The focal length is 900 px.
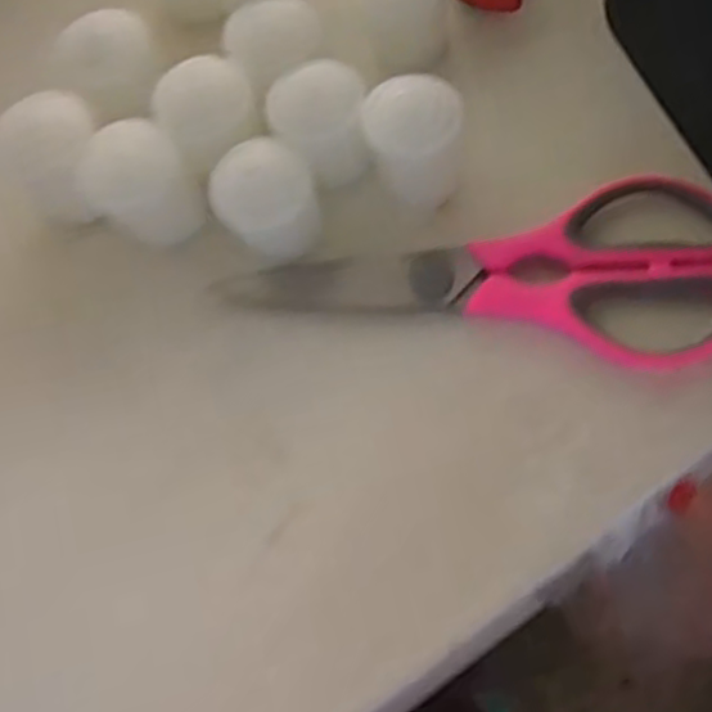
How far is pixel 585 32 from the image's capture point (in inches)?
14.95

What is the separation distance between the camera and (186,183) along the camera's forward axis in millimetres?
356

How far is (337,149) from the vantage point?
342 millimetres

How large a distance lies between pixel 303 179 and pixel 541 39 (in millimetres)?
131

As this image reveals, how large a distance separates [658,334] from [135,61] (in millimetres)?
244

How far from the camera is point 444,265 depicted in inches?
13.53

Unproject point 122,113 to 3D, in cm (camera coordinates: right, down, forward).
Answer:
(-9.7, -10.3, 39.1)

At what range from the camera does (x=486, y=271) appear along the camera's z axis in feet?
1.113

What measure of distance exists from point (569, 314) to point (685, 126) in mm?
100

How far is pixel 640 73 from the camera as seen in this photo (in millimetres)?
367

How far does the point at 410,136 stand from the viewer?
33.5 cm

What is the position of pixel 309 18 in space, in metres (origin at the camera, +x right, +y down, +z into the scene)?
(-0.018, -0.138, 0.364)

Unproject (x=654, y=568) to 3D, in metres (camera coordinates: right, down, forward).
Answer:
(0.330, 0.234, 0.965)

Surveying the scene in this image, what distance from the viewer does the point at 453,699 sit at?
0.451 metres

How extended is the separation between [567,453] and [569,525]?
2.5 cm

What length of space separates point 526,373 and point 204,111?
6.36 inches

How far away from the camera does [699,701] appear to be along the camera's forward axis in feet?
3.030

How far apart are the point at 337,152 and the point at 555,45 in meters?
0.118
